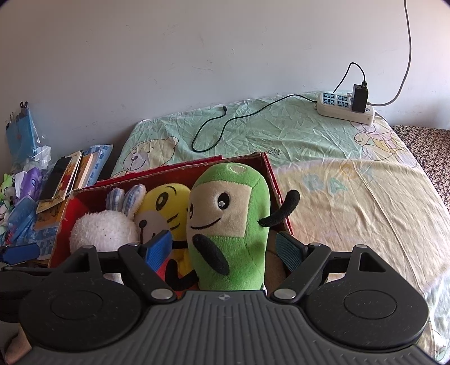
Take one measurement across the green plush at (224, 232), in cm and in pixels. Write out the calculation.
Physical size ≈ 6.9 cm
Edges: (187, 217), (265, 250)
Size in the image = √((265 - 187)² + (250 - 217)²) = 85 px
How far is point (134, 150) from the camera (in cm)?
52.0
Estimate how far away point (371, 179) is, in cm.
34.0
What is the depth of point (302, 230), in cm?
30.4
